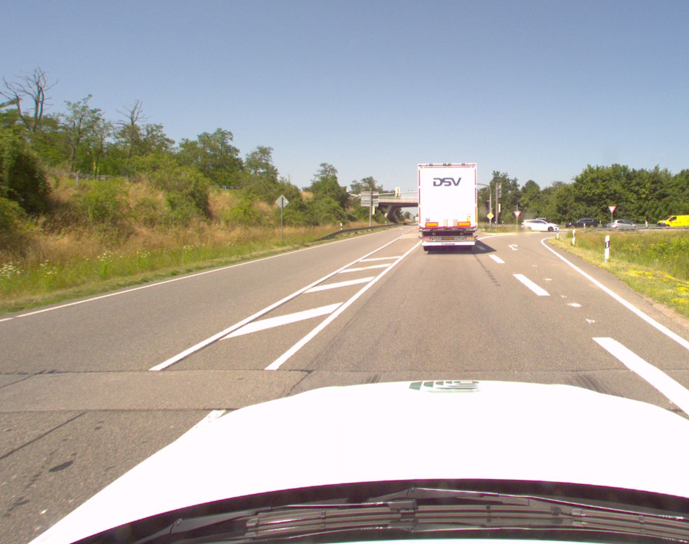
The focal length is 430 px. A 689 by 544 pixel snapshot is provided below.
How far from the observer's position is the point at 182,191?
29482 mm

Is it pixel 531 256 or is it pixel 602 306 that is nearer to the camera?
pixel 602 306

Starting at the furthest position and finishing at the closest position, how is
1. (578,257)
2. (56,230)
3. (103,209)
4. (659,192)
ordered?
(659,192)
(103,209)
(56,230)
(578,257)

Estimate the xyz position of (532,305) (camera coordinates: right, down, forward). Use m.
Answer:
(3.32, 0.61, 7.15)

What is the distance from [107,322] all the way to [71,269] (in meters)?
6.16

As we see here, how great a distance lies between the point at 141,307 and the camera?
29.5 feet

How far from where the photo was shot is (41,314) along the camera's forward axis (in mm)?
8781

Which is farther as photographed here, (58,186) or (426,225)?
(58,186)

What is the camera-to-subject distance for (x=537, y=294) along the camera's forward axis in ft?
26.8

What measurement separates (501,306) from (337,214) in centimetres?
4808

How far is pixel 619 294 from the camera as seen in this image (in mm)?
7679

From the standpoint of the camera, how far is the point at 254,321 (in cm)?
727

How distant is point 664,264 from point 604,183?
56911 millimetres

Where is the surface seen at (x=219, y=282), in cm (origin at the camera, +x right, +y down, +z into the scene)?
(-299, 20, 1195)

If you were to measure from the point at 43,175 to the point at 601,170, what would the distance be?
67.8m

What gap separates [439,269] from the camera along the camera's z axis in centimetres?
1291

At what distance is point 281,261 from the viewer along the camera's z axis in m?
17.5

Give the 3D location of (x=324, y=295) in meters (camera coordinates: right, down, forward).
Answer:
(-0.31, 0.45, 9.09)

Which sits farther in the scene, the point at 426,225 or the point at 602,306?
the point at 426,225

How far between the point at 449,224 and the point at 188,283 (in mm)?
10682

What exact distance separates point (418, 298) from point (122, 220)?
60.0ft

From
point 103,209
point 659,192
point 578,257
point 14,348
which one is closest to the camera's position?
point 14,348

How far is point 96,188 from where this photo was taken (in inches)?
1008
